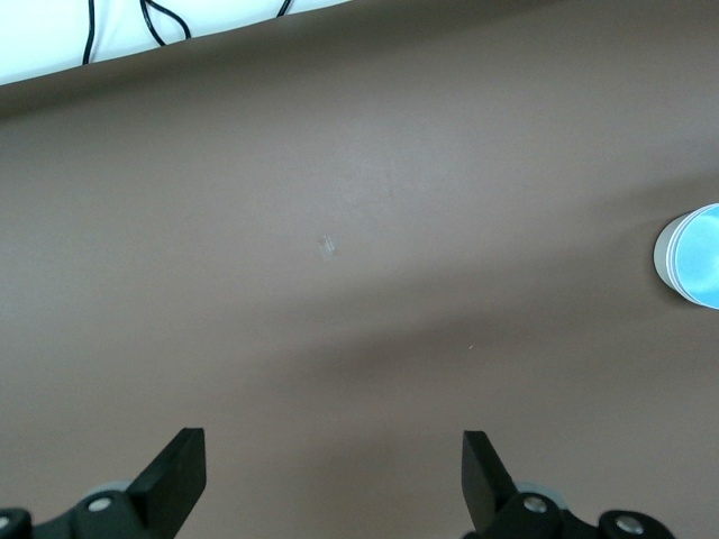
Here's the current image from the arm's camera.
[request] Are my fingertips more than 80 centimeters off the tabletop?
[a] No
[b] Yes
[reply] a
